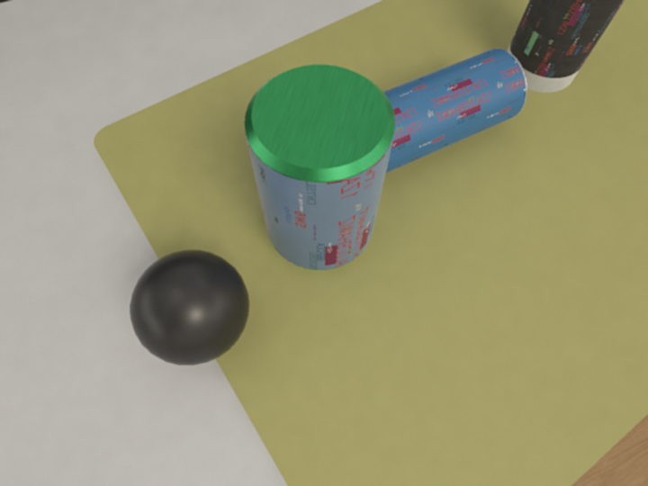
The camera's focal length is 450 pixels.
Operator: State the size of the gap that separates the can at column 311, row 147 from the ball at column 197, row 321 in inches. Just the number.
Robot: 1.3
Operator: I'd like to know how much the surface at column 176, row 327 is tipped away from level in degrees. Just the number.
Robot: 36
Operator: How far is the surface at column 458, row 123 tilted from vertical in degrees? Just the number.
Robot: 25
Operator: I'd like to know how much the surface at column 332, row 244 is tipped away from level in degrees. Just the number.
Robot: 90
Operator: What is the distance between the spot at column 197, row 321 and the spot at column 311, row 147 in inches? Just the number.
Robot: 4.0
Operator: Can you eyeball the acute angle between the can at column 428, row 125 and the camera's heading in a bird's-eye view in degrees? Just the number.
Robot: 62
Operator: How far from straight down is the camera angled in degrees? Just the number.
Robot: 27
